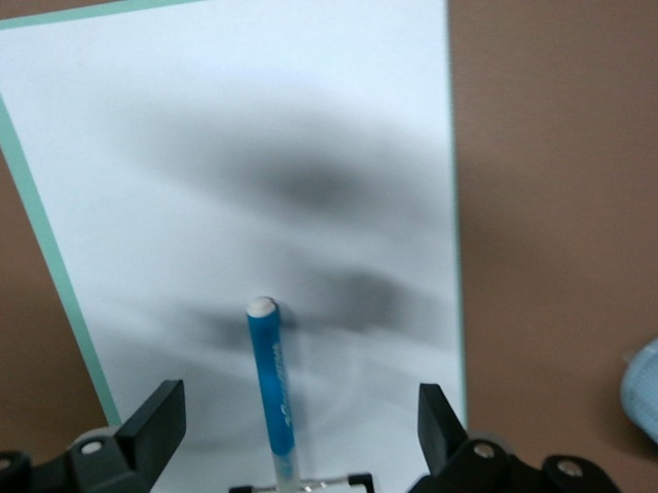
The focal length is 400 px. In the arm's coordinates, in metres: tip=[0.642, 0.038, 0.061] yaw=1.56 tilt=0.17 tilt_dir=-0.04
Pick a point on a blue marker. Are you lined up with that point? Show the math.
Blue marker: pixel (268, 381)
Where the gripper would land: (311, 321)
Offset right in the picture: about -0.024 m
Offset up in the picture: about -0.030 m
Picture right, in the arm's axes = (cos(yaw), sin(yaw)) = (cos(1.56), sin(1.56)) = (0.011, 1.000)
Picture up, in the arm's axes = (-sin(yaw), cos(yaw)) = (-1.000, 0.011)
Move = offset right * picture right + offset up * picture up = -0.024 * (0.011, 1.000) + (-0.030) * (-1.000, 0.011) = (0.030, -0.024) m
New position = tip + move = (0.642, 0.038) + (0.030, -0.024) = (0.672, 0.014) m
Length of the move = sqrt(0.030^2 + (-0.024)^2) = 0.038 m
Lined up (within 0.02 m)? 0.038 >= 0.02, so no
